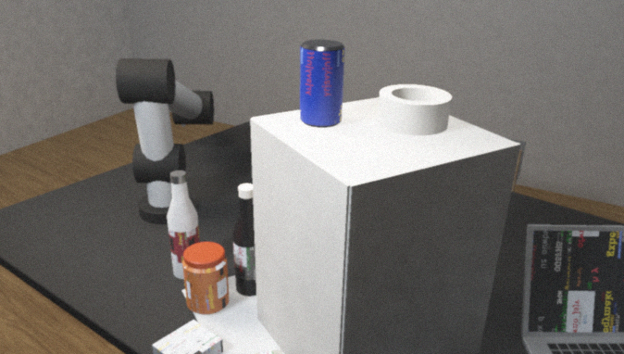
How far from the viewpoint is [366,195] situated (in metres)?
0.669

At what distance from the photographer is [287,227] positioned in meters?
0.830

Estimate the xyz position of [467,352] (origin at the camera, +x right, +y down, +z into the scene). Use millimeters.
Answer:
(272, 308, 936)

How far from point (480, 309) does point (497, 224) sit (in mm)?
166

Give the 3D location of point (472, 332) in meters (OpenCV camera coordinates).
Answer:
(0.277, 0.267, 0.919)

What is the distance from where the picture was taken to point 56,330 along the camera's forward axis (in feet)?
7.570

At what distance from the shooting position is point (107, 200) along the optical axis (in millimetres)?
1471

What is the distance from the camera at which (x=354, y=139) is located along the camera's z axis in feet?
2.610

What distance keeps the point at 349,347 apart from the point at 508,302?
478 millimetres

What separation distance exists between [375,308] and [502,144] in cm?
30.2

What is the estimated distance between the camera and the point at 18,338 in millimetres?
2259

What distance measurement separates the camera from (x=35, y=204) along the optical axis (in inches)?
56.91

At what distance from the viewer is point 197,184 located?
156.8 cm
